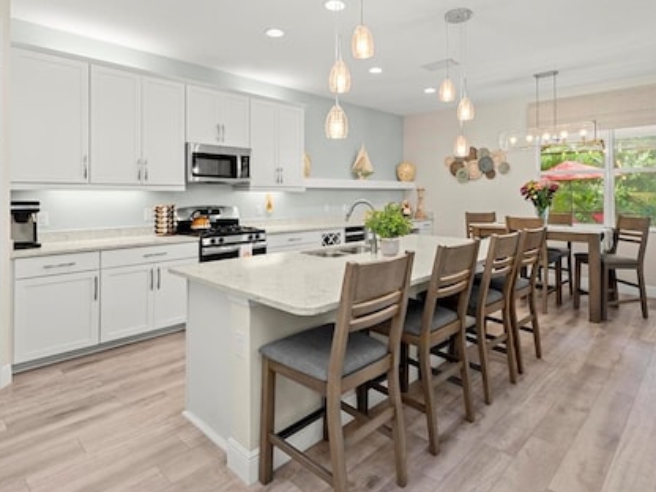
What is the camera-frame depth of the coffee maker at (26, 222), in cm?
322.3
